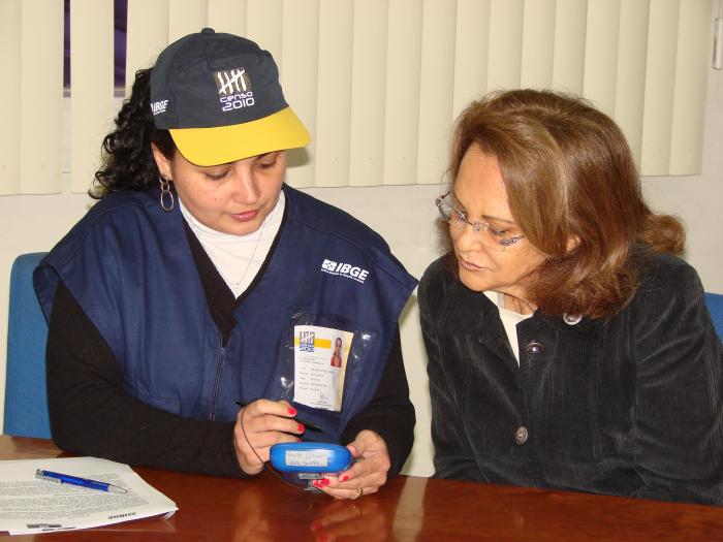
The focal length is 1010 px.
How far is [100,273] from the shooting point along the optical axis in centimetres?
209

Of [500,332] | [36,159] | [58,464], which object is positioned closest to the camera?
[58,464]

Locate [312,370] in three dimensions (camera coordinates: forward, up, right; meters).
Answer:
(2.12, -0.21, -0.10)

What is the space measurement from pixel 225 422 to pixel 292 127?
24.1 inches

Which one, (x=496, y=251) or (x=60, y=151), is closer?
(x=496, y=251)

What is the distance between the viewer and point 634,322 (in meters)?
2.06

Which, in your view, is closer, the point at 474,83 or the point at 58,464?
the point at 58,464

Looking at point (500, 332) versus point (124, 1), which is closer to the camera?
point (500, 332)

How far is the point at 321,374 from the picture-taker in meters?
2.12

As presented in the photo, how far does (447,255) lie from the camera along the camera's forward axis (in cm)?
231

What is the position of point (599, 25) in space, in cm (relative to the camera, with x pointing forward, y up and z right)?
(314, 77, 74)

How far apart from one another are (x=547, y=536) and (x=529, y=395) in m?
0.57

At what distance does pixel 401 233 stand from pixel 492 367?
1.07 meters

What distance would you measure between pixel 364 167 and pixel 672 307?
4.06 ft

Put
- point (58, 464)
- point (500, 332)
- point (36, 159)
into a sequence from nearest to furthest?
1. point (58, 464)
2. point (500, 332)
3. point (36, 159)

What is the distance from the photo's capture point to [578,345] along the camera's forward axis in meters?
2.11

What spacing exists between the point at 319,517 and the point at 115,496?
1.14ft

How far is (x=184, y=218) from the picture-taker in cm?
220

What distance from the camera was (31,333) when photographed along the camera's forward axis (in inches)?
86.5

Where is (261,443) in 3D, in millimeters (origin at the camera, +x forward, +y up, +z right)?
(1803, -309, -179)

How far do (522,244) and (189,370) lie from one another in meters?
0.74

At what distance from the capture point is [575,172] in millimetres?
1971

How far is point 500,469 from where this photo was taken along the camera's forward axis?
2.14m
